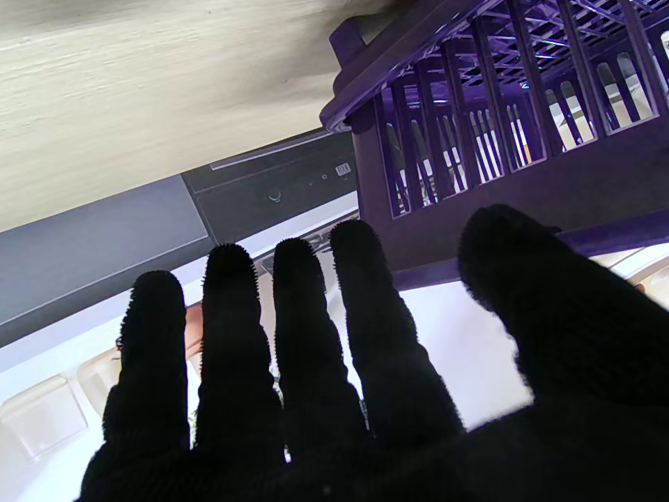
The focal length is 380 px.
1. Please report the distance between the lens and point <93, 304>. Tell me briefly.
I'd estimate 45.2 cm.
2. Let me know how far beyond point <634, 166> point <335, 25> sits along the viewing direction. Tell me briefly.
Looks like 12.5 cm.
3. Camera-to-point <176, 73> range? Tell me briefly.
The camera is 24.9 cm from point <176, 73>.
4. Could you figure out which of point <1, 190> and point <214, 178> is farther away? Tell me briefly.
Point <214, 178> is further away.
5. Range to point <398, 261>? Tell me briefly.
It's 25.0 cm away.
